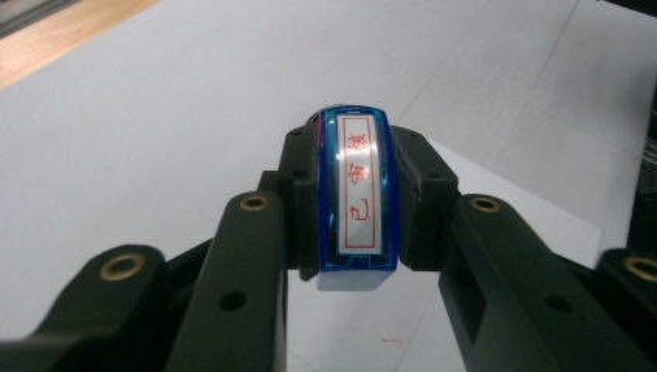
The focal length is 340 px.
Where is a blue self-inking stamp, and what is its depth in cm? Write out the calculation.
Pixel: (358, 223)
Endpoints: (320, 197), (396, 197)
Apparent span = 396 - 320 = 76 px
Actual span ~ 2.0 cm
Depth = focal length * actual span / apparent span = 340 * 2.0 / 76 = 8.9 cm
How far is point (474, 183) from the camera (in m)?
0.274
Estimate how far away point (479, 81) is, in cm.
33.8
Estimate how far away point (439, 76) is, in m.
0.337
